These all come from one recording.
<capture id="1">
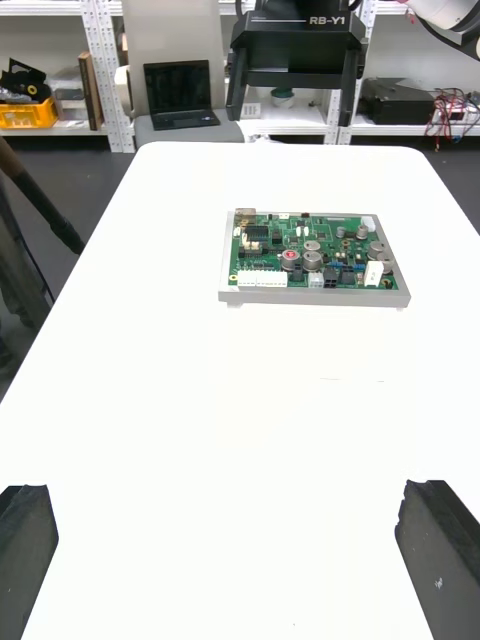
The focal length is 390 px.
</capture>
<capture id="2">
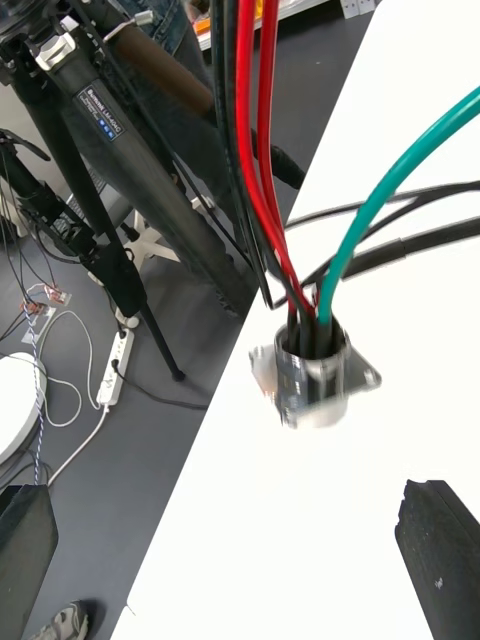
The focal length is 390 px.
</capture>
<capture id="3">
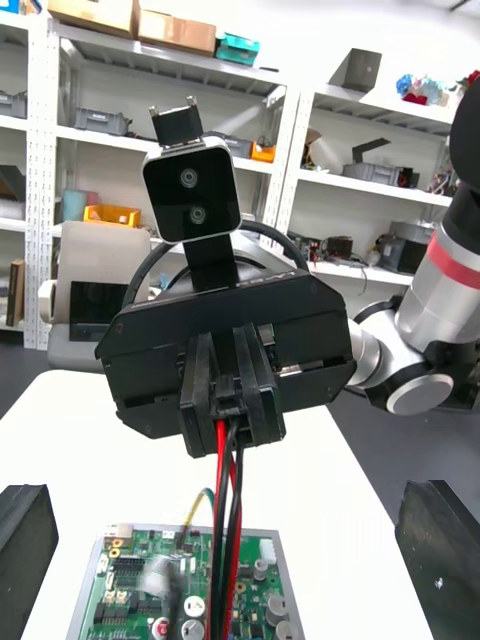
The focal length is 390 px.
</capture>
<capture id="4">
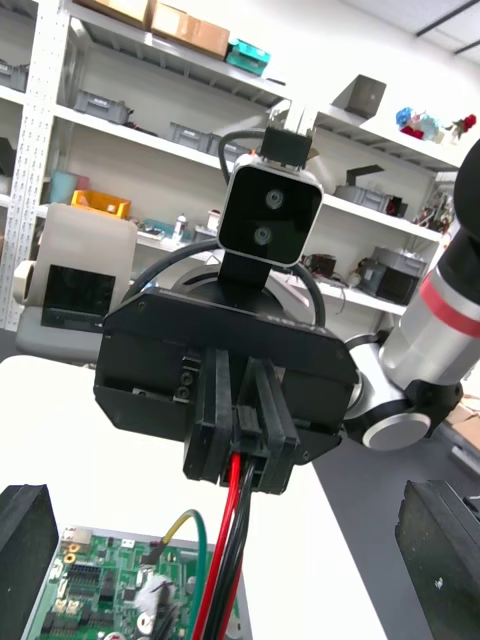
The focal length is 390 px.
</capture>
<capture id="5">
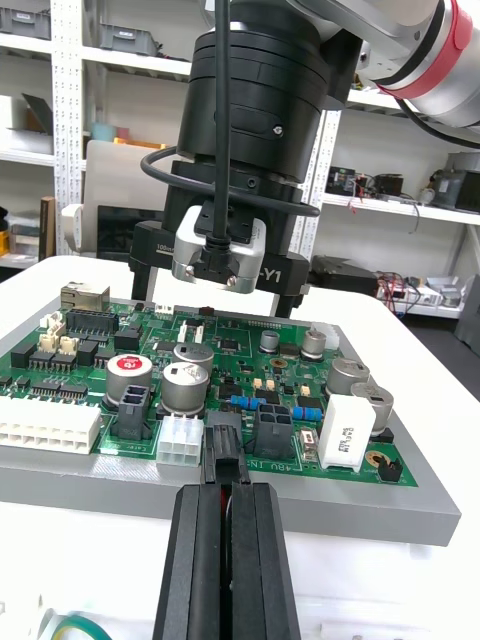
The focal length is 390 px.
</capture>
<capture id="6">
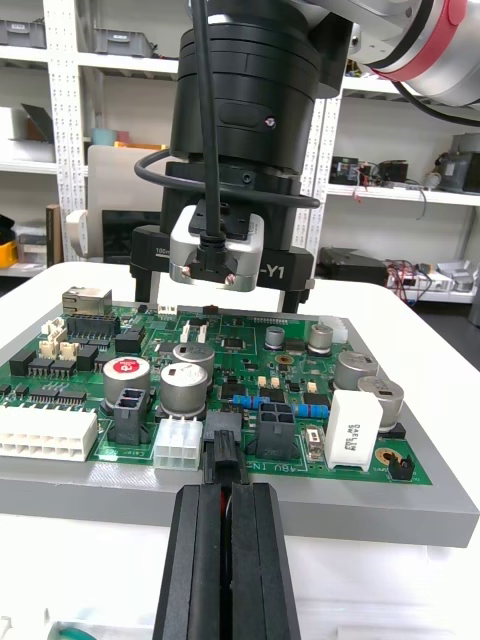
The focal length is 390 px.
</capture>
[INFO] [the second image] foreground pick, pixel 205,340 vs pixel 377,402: pixel 377,402
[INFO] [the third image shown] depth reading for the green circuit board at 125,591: 33 centimeters
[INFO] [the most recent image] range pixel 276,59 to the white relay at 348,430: 20 centimeters
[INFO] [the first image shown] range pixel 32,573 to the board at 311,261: 37 centimeters
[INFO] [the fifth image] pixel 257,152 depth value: 23 centimeters
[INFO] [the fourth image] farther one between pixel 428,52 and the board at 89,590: pixel 428,52
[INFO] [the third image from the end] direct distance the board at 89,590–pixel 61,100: 251 centimeters
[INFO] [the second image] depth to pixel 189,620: 29 centimeters
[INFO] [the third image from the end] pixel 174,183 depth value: 276 centimeters
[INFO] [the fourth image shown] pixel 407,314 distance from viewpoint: 42 centimeters
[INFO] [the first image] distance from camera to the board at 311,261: 41 centimeters
